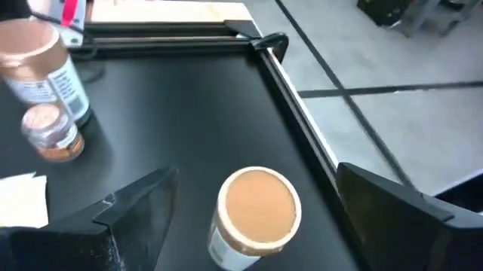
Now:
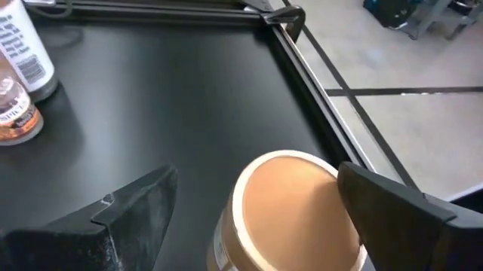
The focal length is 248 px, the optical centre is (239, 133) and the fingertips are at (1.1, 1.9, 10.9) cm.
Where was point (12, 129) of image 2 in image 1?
[66, 151]
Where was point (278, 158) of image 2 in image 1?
[252, 171]
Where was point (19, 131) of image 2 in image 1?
[70, 151]
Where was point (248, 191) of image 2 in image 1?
[229, 194]
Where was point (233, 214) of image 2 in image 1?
[220, 214]
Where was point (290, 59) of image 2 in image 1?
[274, 80]
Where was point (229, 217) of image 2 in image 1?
[218, 216]
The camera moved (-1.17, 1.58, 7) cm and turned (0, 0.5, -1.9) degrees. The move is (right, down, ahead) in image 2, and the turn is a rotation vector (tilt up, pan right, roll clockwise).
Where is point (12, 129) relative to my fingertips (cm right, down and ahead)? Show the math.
Match in image 1: (66, 151)
Lens distortion: small
Without the rotation = (66, 151) rotated by (0, -0.5, 1.9) degrees = (62, 145)
Shift in x = 62 - 12 = 50 px
Pixels from centre = 62 - 239 = -177 px
Depth = (focal length · move right - pixels from centre · move ahead) / shift = (248 · (-1.17) - (-177) · 7) / 50 = (-290.16 - (-1239)) / 50 = 948.84 / 50 = 19.0 cm
Right of the camera ≈ -17.6 cm
Down from the camera ≈ -0.3 cm
Offset = (right, down, depth) - fingertips = (-17.6, -0.3, 19.0) - (1.1, 1.9, 10.9) = (-18.7, -2.2, 8.1) cm
Between the fingers? no
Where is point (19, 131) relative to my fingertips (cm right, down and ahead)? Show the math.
Match in image 1: (70, 151)
Lens distortion: small
Without the rotation = (70, 151) rotated by (0, -0.5, 1.9) degrees = (66, 145)
Shift in x = 66 - 19 = 47 px
Pixels from centre = 66 - 239 = -173 px
Depth = (focal length · move right - pixels from centre · move ahead) / shift = (248 · (-1.17) - (-173) · 7) / 47 = (-290.16 - (-1211)) / 47 = 920.84 / 47 = 19.6 cm
Right of the camera ≈ -17.6 cm
Down from the camera ≈ -0.2 cm
Offset = (right, down, depth) - fingertips = (-17.6, -0.2, 19.6) - (1.1, 1.9, 10.9) = (-18.7, -2.1, 8.7) cm
Between the fingers? no
